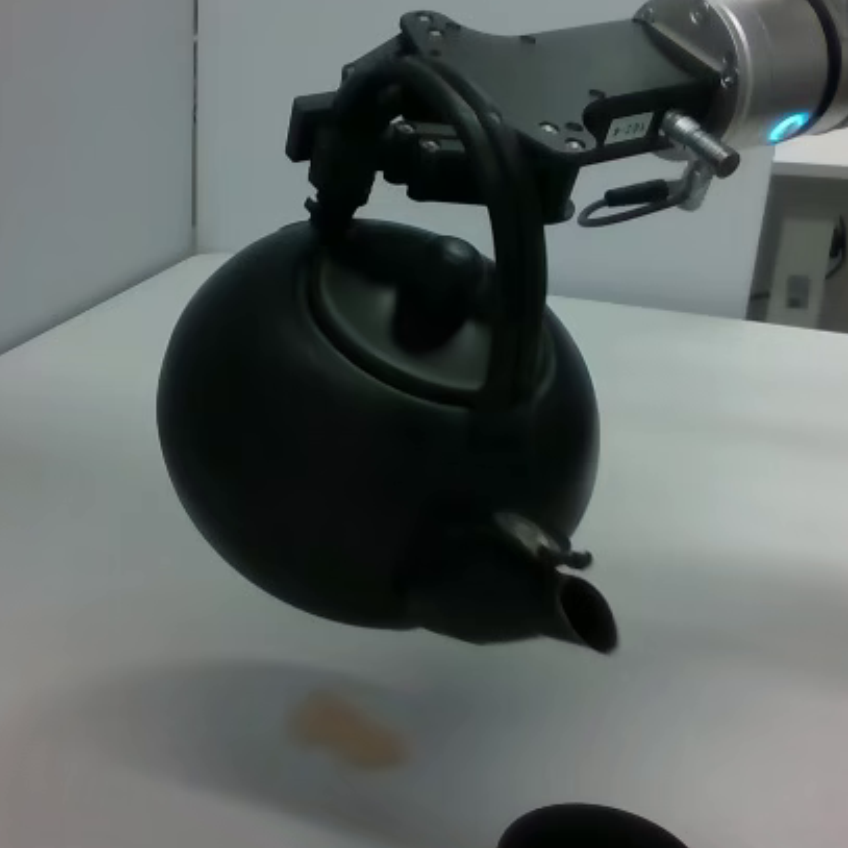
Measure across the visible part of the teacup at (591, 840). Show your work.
Actual size ~ 4.8 cm
Edges: (499, 840), (680, 840)
Size in the image = 680 - 499 = 181 px
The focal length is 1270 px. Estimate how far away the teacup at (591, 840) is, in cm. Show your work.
Depth = focal length * actual size / size in the image = 1270 * 4.8 / 181 = 33.7 cm
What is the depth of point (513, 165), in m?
0.308
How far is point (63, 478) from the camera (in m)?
0.585
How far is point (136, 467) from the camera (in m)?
0.599
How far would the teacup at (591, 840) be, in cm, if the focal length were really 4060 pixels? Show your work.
Depth = focal length * actual size / size in the image = 4060 * 4.8 / 181 = 107.7 cm
